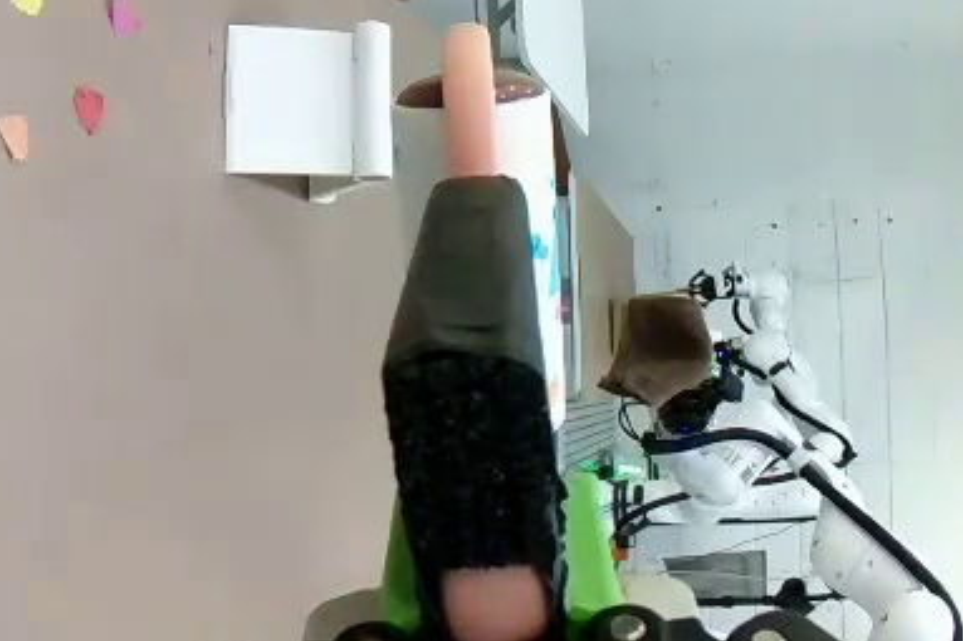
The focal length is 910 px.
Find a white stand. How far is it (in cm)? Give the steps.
Position in the image: (305, 89)
Endpoints: (227, 113), (390, 113)
Apparent span = 390 - 227 = 163 px
True span ≈ 10.9 cm
Distance = focal length × true span / apparent span = 910 × 10.9 / 163 = 60.9 cm
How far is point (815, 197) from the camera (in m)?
3.822
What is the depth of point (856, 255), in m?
3.740
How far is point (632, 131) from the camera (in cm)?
415.9
